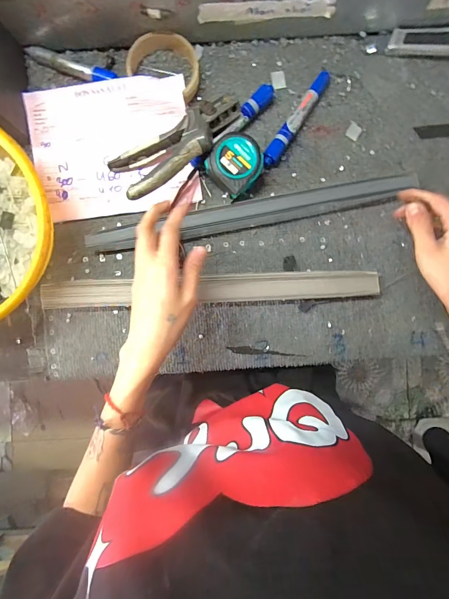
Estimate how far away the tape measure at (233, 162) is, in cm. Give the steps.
Edges: (214, 184), (256, 142)
Physical size across the view ≈ 7.2 cm
Apparent size = √((256 − 214)² + (184 − 142)²) = 59 px
Focal length ≈ 330 px
Distance from the camera = focal length × physical size / apparent size = 330 × 7.2 / 59 = 40.3 cm
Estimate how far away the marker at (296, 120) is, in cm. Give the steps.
Edges: (328, 72), (264, 167)
Physical size across the view ≈ 14.3 cm
Apparent size = √((328 − 264)² + (167 − 72)²) = 115 px
Distance from the camera = focal length × physical size / apparent size = 330 × 14.3 / 115 = 41.0 cm
